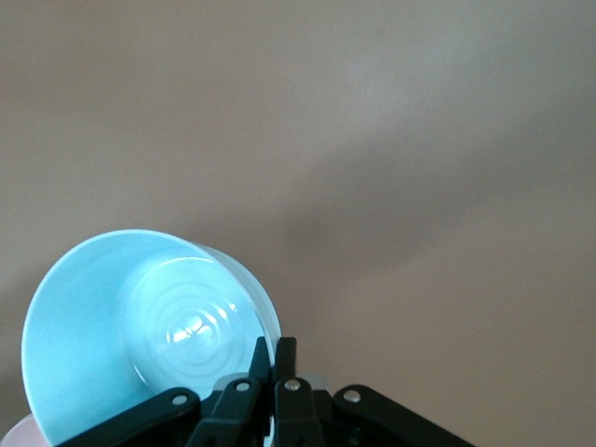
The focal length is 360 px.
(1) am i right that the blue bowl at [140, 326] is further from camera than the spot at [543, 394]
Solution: Nope.
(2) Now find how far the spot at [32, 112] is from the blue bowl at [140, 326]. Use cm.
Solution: About 25.9 centimetres.
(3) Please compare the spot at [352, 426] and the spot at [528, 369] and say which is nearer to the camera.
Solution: The spot at [352, 426].
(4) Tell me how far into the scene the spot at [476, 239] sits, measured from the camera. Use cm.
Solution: About 34.4 centimetres.
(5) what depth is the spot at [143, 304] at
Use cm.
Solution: About 19.0 centimetres.
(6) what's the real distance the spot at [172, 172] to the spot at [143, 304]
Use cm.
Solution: About 17.4 centimetres.
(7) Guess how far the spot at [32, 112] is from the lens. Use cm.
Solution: About 32.5 centimetres.
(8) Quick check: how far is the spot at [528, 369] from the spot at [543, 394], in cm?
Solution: About 3.2 centimetres.
